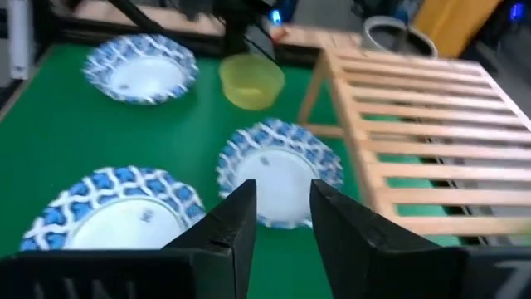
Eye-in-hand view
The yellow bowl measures 12.0 cm across.
